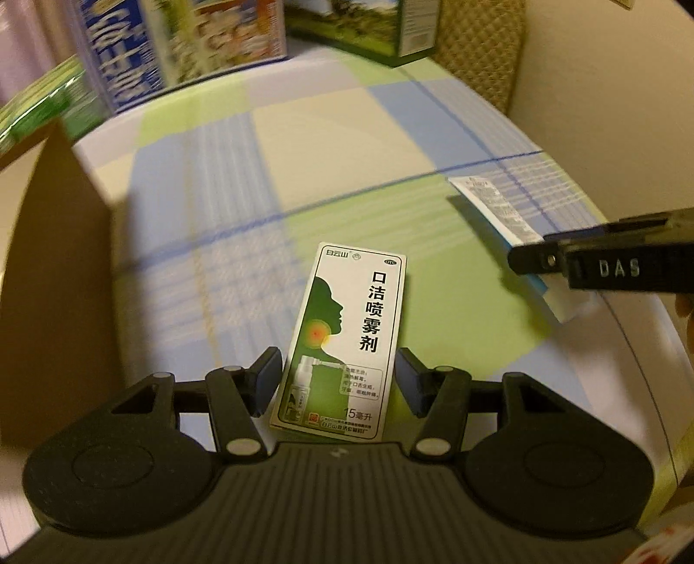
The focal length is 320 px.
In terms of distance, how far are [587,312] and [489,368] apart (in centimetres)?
12.0

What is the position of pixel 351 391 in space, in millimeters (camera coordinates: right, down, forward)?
(7, 62, 165)

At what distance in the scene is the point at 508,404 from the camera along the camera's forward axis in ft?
0.237

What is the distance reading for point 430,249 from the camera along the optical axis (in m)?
0.255

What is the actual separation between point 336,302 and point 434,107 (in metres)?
0.327

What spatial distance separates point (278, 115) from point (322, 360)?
31.0 centimetres

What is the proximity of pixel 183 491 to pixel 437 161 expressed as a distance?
340mm

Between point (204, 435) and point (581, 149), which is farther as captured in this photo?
point (581, 149)

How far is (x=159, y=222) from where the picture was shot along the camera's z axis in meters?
0.268

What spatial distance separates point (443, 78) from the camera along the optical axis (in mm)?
416

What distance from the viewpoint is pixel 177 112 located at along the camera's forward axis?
372 millimetres

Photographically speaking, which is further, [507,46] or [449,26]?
[507,46]

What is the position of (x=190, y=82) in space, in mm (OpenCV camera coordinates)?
(-214, -279, 371)

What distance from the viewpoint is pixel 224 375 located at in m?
0.098

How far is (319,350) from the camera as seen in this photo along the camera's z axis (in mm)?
175

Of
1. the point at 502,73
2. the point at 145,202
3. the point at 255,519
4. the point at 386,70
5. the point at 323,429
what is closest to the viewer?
the point at 255,519

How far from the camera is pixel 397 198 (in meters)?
0.284

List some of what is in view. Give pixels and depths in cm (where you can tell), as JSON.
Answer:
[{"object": "brown cardboard box wall", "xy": [48, 269]}, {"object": "checked tablecloth", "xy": [330, 143], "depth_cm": 32.5}]
